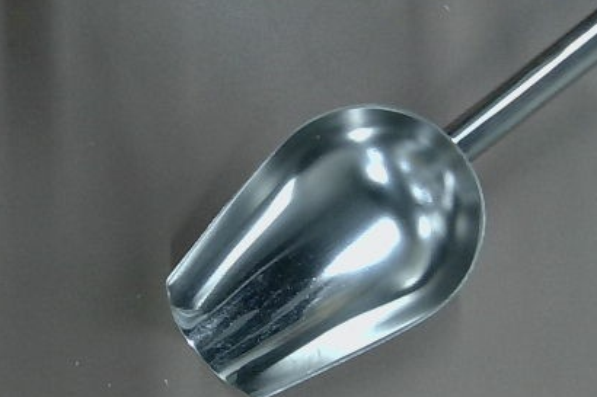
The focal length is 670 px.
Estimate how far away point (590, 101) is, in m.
0.322
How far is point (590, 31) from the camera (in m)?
0.270
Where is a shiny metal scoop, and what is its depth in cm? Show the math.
Pixel: (348, 240)
Opposite edges: (211, 368), (550, 47)
Size in pixels = √((550 - 211)² + (368 - 47)²) = 467 px
True size ≈ 20.1 cm
Depth = focal length × true size / size in pixels = 670 × 20.1 / 467 = 28.8 cm
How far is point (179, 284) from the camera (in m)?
0.314
